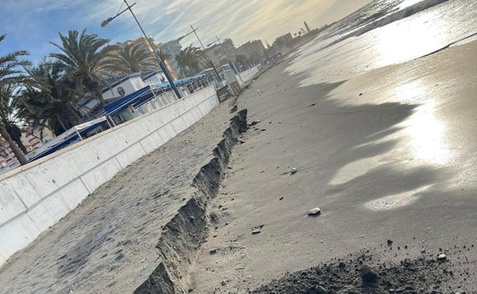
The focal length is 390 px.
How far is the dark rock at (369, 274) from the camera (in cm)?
350.2
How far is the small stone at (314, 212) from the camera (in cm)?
540.2
